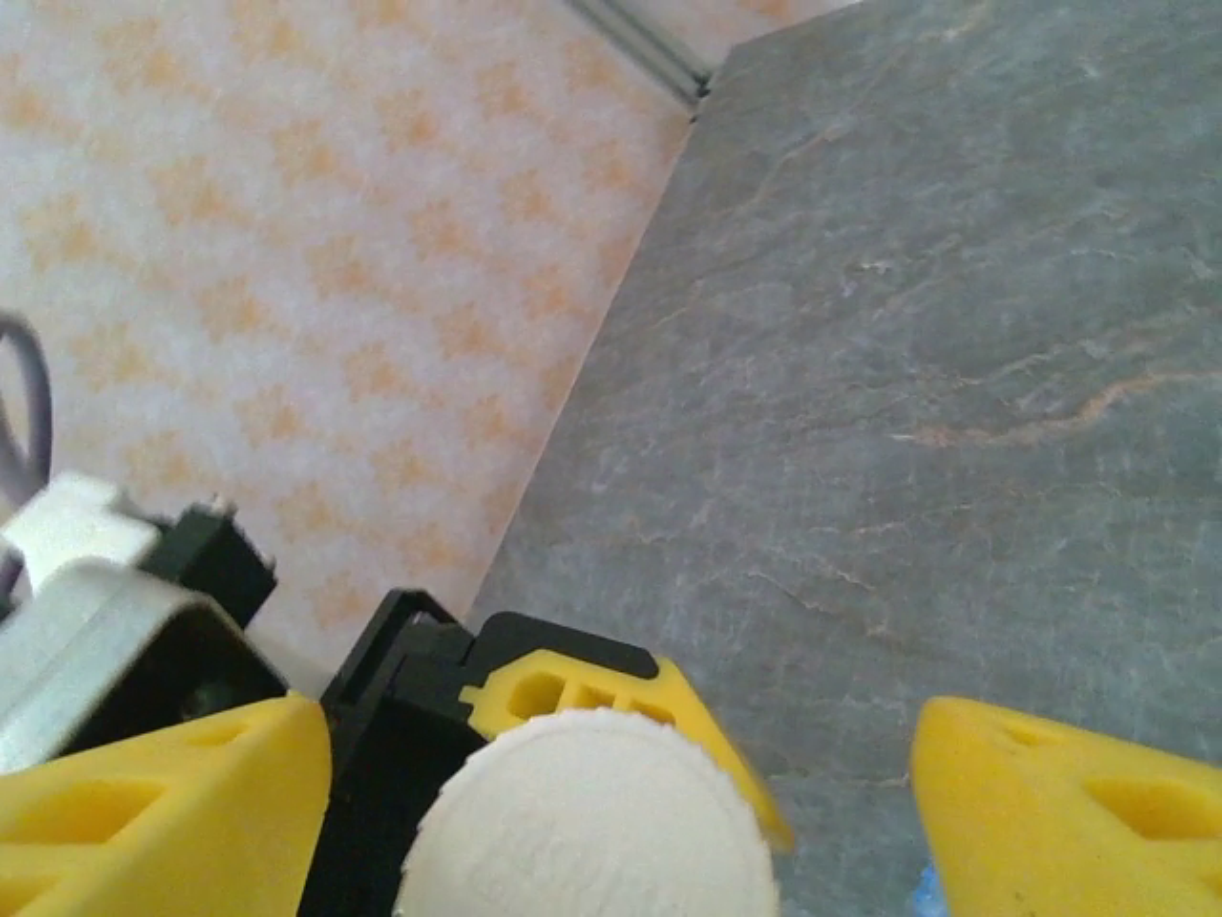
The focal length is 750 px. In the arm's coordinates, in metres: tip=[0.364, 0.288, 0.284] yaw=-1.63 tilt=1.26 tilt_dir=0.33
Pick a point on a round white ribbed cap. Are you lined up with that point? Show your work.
Round white ribbed cap: pixel (592, 812)
Going straight down, the gripper lands at: (621, 733)
Error right in the image: about 0.002 m
Error up in the image: about -0.010 m
Image right, in the arm's axes = (cos(yaw), sin(yaw)) = (cos(-1.63), sin(-1.63)) = (-0.059, -0.998)
Image up, in the arm's axes = (-sin(yaw), cos(yaw)) = (0.998, -0.059)
Move = error right * image right + error up * image up = 0.002 * (-0.059, -0.998) + (-0.010) * (0.998, -0.059) = (-0.010, -0.001) m
Target = tip + move = (0.364, 0.288) + (-0.010, -0.001) = (0.354, 0.287) m
Length of the move = sqrt((-0.010)^2 + (-0.001)^2) = 0.010 m
Lined up (within 0.02 m)? 0.010 < 0.02, so yes
